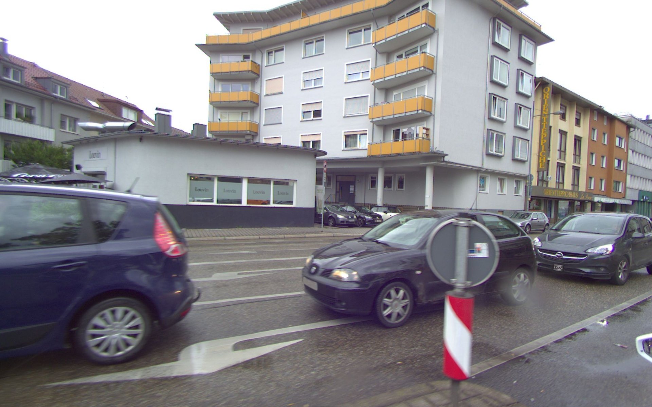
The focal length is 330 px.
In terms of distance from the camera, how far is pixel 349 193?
32.6 m

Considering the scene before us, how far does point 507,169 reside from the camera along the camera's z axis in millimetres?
27992

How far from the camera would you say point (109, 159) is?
16.4 meters

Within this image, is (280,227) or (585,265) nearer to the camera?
(585,265)

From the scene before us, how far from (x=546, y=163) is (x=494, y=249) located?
3796cm

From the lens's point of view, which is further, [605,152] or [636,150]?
[636,150]

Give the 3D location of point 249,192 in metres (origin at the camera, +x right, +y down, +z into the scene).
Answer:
(-4.10, -0.68, 17.33)

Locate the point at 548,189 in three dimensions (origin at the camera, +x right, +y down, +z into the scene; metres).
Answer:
(21.04, -1.53, 31.93)

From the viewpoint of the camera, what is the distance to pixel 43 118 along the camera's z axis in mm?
29014

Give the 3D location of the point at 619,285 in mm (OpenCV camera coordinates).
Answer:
(5734, 1500, 6590)

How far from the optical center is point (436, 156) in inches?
901

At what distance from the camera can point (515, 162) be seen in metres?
29.1

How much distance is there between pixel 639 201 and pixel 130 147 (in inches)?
2762

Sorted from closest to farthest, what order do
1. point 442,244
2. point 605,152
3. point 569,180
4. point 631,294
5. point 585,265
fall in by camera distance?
1. point 442,244
2. point 631,294
3. point 585,265
4. point 569,180
5. point 605,152

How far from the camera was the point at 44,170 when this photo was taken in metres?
15.6

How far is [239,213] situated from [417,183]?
17.2m

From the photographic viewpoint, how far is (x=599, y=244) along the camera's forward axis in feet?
22.6

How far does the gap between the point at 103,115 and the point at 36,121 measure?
24.2 feet

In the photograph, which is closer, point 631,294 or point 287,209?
point 631,294

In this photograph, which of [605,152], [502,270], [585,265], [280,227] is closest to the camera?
[502,270]

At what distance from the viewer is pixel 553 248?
23.8 ft

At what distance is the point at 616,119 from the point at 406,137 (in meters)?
36.5

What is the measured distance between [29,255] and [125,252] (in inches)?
26.8
